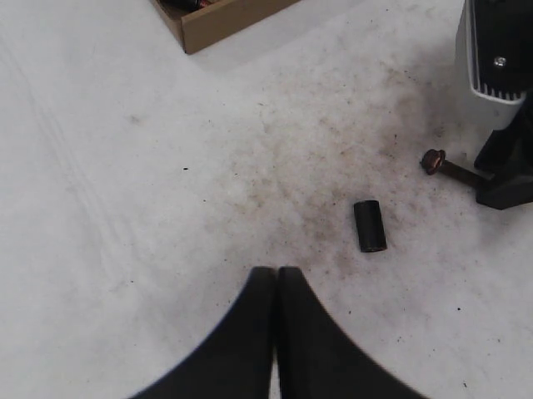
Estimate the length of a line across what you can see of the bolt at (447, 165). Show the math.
Physical size ≈ 4.4 cm
Edges: (422, 158), (479, 175)
Size in the image = √((479 - 422)² + (175 - 158)²) = 59 px
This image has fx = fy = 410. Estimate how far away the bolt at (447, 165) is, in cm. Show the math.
Depth = focal length × physical size / size in the image = 410 × 4.4 / 59 = 30.6 cm
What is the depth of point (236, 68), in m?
0.325
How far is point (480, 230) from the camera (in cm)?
29.8
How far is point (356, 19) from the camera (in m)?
0.347
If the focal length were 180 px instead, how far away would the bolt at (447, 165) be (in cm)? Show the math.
Depth = focal length × physical size / size in the image = 180 × 4.4 / 59 = 13.4 cm
